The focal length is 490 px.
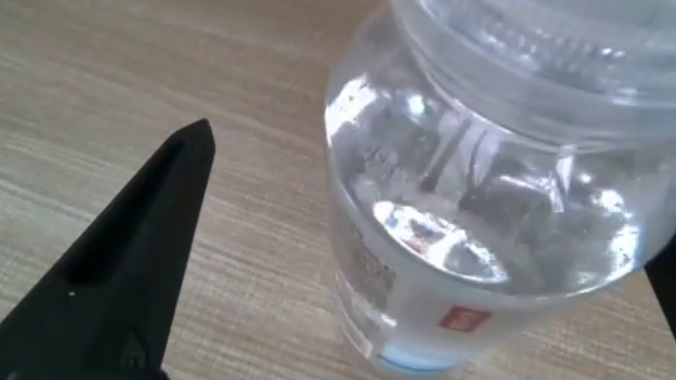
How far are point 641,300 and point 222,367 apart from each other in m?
0.176

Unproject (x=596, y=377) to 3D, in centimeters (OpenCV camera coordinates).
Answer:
(10.2, 7.4, 19.0)

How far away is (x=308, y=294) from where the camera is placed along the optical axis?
8.16 inches

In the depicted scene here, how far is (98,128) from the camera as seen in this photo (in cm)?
24.5

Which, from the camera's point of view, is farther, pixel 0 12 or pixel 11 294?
pixel 0 12

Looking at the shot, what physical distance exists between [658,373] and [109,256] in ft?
0.678

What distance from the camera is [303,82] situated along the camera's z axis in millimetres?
251

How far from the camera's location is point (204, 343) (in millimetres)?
201

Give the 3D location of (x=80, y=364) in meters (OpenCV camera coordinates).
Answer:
(-0.034, 0.023, 0.067)

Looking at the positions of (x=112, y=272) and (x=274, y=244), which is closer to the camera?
(x=112, y=272)

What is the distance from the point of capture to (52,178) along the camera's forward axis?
234mm

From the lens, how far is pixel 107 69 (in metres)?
0.259

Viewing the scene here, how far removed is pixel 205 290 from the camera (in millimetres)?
210

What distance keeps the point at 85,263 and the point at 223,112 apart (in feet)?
0.572

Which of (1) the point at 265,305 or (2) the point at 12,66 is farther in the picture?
(2) the point at 12,66

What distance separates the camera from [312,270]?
0.211m

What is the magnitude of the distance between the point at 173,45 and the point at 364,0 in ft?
0.363
